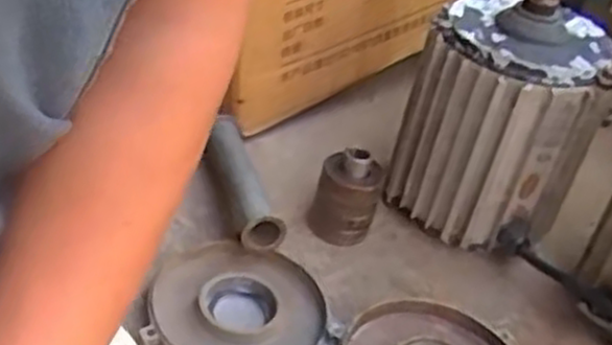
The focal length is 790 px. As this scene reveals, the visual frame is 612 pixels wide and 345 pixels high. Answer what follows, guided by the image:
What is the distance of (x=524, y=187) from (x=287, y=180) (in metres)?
0.21

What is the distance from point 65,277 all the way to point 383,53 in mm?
575

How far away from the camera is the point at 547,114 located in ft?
2.01

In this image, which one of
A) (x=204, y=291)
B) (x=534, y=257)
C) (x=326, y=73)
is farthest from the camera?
(x=326, y=73)

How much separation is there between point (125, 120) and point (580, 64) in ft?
1.32

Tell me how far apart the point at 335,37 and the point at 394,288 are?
0.839ft

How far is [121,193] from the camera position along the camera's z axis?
0.33 metres

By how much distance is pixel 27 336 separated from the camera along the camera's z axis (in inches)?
12.92

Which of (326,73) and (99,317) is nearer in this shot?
(99,317)

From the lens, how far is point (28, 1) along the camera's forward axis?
0.717ft

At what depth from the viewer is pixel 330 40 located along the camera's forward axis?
2.513 feet

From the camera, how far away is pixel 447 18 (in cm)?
64.0

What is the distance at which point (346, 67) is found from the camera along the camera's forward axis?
0.82m

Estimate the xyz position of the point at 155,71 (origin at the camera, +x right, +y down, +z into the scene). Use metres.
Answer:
(-0.062, -0.042, 0.322)

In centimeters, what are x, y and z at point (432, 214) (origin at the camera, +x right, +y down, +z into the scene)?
(10.6, 3.6, 68.8)

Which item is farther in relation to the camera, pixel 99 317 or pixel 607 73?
pixel 607 73

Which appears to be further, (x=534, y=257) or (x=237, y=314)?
(x=534, y=257)

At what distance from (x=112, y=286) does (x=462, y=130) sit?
0.37 metres

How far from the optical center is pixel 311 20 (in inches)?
28.90

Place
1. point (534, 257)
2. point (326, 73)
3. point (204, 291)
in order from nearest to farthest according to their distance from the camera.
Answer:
1. point (204, 291)
2. point (534, 257)
3. point (326, 73)

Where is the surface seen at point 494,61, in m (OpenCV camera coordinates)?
(0.139, -0.083, 0.605)

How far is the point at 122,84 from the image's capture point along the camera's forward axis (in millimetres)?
321

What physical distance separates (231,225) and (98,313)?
326 millimetres
